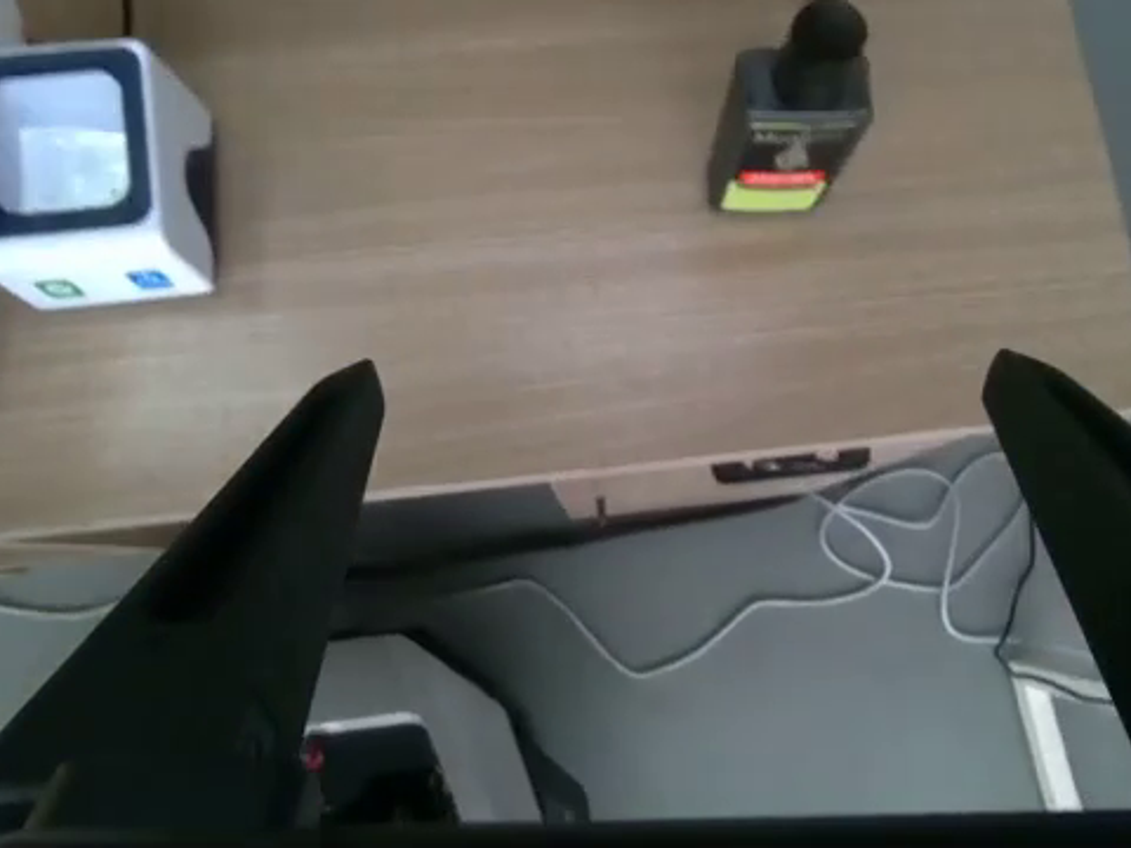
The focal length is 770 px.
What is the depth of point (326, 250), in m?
0.422
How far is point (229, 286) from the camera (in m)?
0.415
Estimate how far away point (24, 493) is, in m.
0.387
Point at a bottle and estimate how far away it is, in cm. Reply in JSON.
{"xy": [797, 109], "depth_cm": 34.1}
